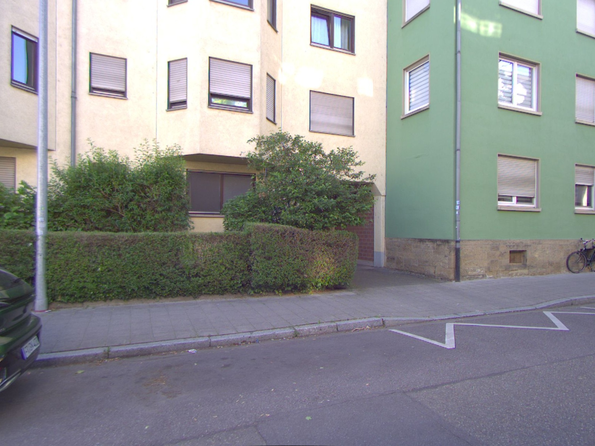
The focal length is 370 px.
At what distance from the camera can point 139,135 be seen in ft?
32.1

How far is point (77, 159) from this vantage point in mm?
9109

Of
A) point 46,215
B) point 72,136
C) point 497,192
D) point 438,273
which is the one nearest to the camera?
point 46,215

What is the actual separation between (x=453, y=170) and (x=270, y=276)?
20.3 ft

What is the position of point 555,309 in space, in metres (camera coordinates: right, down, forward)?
(5.16, 1.67, 7.39)

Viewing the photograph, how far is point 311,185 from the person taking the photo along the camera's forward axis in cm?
816

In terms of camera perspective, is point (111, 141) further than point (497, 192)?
No

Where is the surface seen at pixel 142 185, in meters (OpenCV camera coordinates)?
(-3.51, -0.81, 8.24)

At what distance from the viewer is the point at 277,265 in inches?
306

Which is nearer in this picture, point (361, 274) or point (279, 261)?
point (279, 261)

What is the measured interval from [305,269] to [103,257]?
399 centimetres

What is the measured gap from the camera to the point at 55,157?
9011mm

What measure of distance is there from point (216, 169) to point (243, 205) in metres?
2.63

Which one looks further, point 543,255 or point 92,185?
point 543,255

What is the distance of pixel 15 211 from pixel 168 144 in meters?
3.82

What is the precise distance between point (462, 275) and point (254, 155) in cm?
675

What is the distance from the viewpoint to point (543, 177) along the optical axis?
12.1 m

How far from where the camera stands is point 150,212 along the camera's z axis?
829 centimetres

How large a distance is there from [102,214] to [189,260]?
2.41 meters

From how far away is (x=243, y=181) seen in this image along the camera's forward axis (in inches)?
437

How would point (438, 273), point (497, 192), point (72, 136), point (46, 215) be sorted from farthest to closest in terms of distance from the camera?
point (497, 192) > point (438, 273) > point (72, 136) > point (46, 215)

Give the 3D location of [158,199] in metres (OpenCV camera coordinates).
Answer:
(-3.04, -0.49, 7.97)

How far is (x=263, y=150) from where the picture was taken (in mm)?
10082
